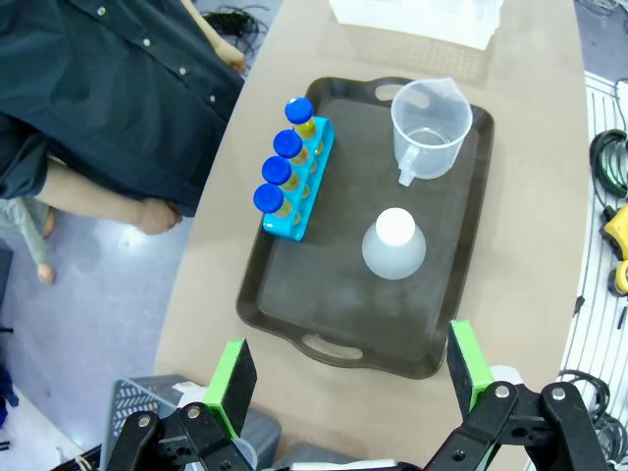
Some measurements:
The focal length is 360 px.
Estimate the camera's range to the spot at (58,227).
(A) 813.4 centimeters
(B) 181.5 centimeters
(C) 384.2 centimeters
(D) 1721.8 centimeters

B

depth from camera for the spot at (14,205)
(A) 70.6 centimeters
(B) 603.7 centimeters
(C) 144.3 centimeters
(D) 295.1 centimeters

C

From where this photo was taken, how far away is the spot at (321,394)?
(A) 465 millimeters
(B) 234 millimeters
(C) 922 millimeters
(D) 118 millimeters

A

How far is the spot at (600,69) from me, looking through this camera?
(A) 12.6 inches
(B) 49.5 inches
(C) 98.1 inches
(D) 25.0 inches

B

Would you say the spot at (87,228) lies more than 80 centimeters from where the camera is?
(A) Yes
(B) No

A

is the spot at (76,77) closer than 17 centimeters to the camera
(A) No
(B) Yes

A

